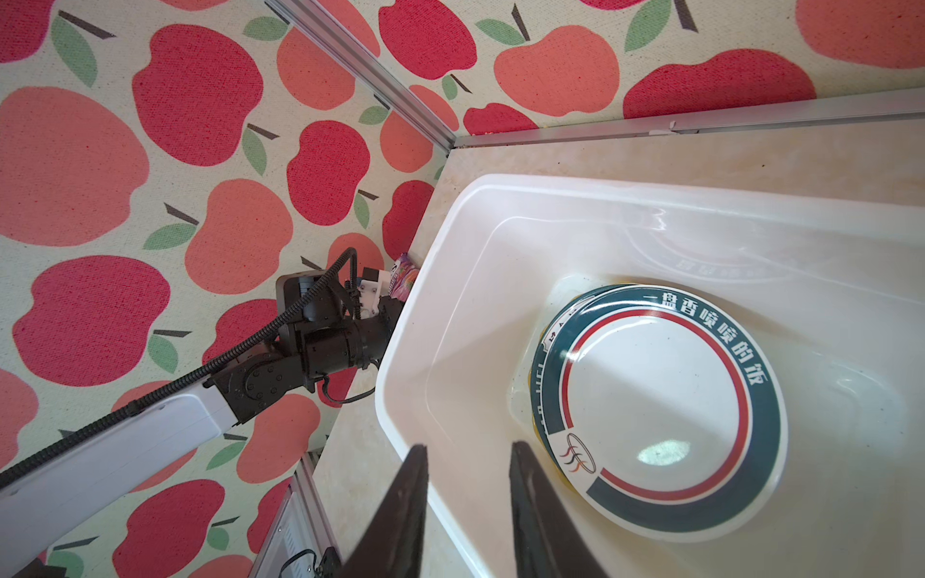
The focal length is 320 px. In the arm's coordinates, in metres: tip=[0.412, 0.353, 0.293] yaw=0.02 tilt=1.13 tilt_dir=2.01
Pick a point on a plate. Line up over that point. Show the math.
Plate: at (660, 416)
Spot straight below the gripper: (665, 474)
Offset right in the image ~ 0.007 m
Offset up in the image ~ 0.039 m
Image right, in the arm's axes = (cos(yaw), sin(yaw)) = (cos(0.02), sin(0.02)) = (1.000, 0.020)
Image up, in the arm's axes = (-sin(yaw), cos(yaw)) = (-0.020, 1.000)
Move = offset right * image right + offset up * image up = 0.007 * (1.000, 0.020) + 0.039 * (-0.020, 1.000) = (0.006, 0.039) m
New position = tip + move = (0.412, 0.353) + (0.006, 0.039) = (0.418, 0.392) m
Length of the move = sqrt(0.006**2 + 0.039**2) = 0.039 m
Already lined up (within 0.02 m)? 0.039 >= 0.02, so no
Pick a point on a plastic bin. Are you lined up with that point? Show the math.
Plastic bin: at (814, 268)
Spot straight below the gripper: (665, 474)
Offset right in the image ~ 0.112 m
Offset up in the image ~ 0.085 m
Image right, in the arm's axes = (cos(yaw), sin(yaw)) = (cos(0.02), sin(0.02)) = (1.000, 0.020)
Image up, in the arm's axes = (-sin(yaw), cos(yaw)) = (-0.020, 1.000)
Move = offset right * image right + offset up * image up = 0.112 * (1.000, 0.020) + 0.085 * (-0.020, 1.000) = (0.110, 0.087) m
New position = tip + move = (0.412, 0.353) + (0.110, 0.087) = (0.522, 0.440) m
Length of the move = sqrt(0.110**2 + 0.087**2) = 0.140 m
Lined up (within 0.02 m)? 0.140 >= 0.02, so no
